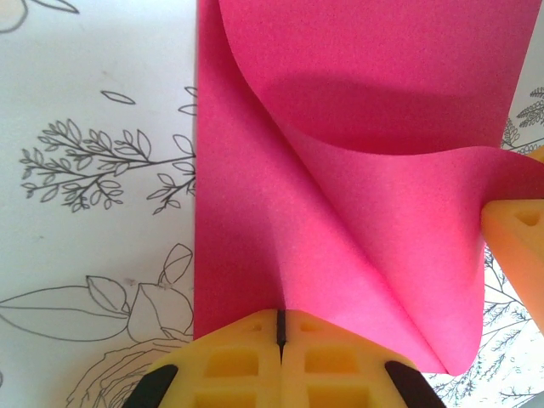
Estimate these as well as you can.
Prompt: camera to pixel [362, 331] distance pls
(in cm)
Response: 10.6

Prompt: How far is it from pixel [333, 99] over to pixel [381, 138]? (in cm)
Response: 1.8

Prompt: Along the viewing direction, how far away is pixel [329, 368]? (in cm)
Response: 7.2

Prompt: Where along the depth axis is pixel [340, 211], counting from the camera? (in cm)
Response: 8.6

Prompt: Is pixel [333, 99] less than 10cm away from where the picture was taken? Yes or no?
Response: Yes

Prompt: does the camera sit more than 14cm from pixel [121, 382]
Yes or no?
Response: No

